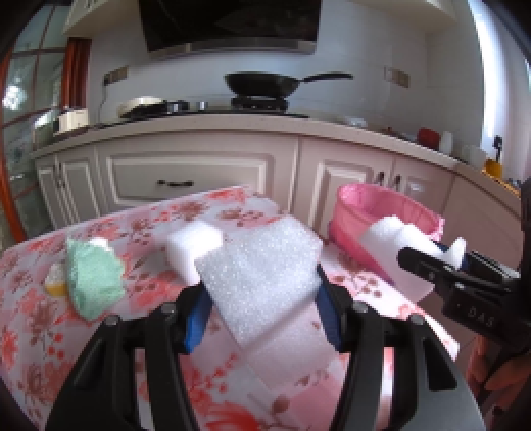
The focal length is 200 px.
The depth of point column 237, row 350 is 18.3 centimetres.
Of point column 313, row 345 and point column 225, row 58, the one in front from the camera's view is point column 313, row 345.
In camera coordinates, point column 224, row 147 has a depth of 54.0 centimetres.
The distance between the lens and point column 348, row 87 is 86.8 centimetres.
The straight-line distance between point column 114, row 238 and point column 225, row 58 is 103.7 centimetres.
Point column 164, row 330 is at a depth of 5.9 centimetres.
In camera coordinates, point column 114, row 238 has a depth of 32.0 centimetres.
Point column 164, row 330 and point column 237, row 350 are 15.9 centimetres apart.
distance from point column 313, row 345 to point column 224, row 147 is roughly 53.0 centimetres
